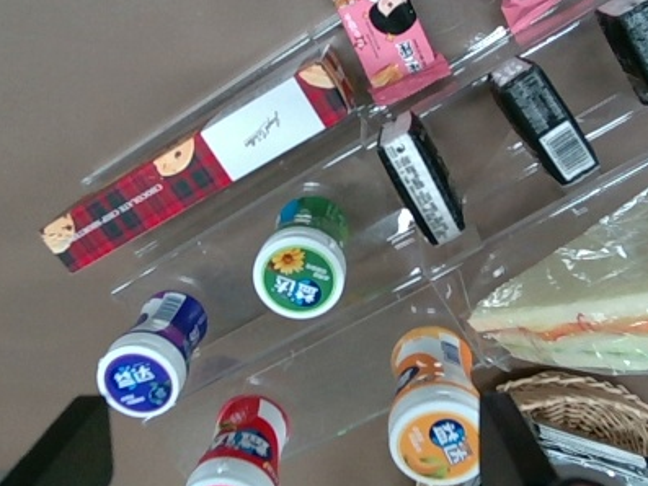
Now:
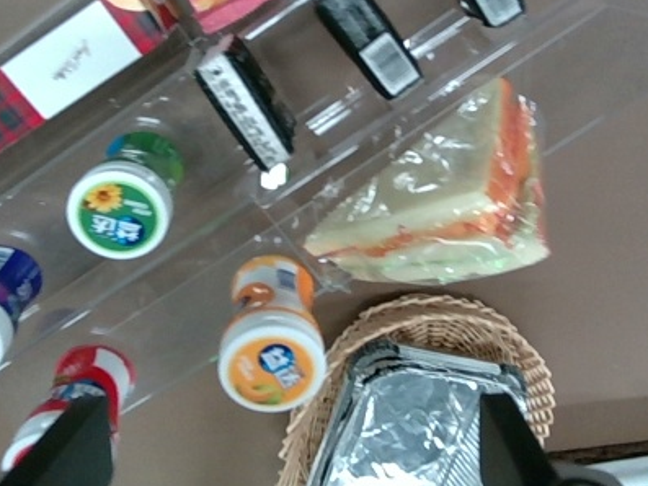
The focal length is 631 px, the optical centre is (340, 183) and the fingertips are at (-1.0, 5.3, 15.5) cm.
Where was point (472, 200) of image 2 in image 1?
out of view
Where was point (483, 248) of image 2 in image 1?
out of view
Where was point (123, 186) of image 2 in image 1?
[306, 251]
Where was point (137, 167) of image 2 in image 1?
[320, 233]
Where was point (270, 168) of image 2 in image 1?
[439, 242]
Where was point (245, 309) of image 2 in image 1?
[415, 379]
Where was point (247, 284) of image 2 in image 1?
[412, 354]
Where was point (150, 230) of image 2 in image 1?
[326, 294]
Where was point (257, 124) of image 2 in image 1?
[432, 200]
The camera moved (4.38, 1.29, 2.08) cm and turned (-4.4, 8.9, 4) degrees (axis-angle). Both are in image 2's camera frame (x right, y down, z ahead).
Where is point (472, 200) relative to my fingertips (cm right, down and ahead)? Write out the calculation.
Match in image 1: out of view, so can't triangulate
Depth ≈ 27.8 cm
Right of the camera = (x - centre x) × depth / focal length = (472 - 340) × 27.8 / 631 = 5.8 cm
Down from the camera = (y - centre y) × depth / focal length = (200 - 183) × 27.8 / 631 = 0.7 cm
Offset = (right, down, depth) - fingertips = (5.8, 0.7, 27.8) - (-1.0, 5.3, 15.5) = (6.8, -4.6, 12.3) cm
Between the fingers? no
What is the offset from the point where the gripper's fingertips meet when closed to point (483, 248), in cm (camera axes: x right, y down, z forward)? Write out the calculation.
Match in image 1: out of view, so can't triangulate
Depth ≈ 29.3 cm
Right of the camera = (x - centre x) × depth / focal length = (483 - 340) × 29.3 / 631 = 6.6 cm
Down from the camera = (y - centre y) × depth / focal length = (248 - 183) × 29.3 / 631 = 3.0 cm
Offset = (right, down, depth) - fingertips = (6.6, 3.0, 29.3) - (-1.0, 5.3, 15.5) = (7.6, -2.3, 13.8) cm
Between the fingers? no
